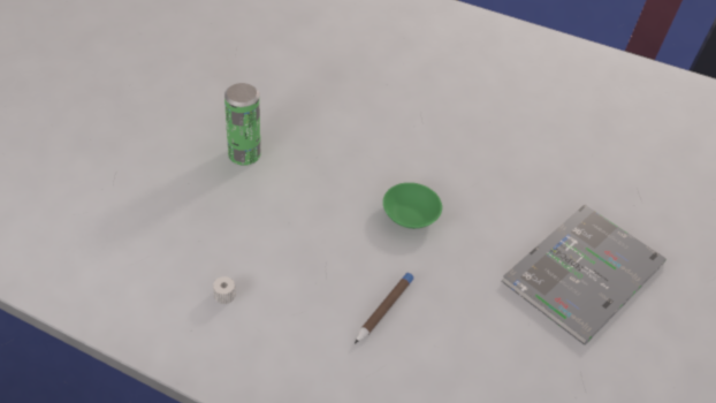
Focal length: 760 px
What depth would a depth sensor at the camera report for the book at pixel (584, 273) (inches)?
=> 43.6 in
Out of the bowl at pixel (412, 205) and the gear at pixel (225, 290), which one is the farther away?
=> the bowl
Depth of the can at pixel (243, 123) from the viewer (inches)?
=> 44.9 in
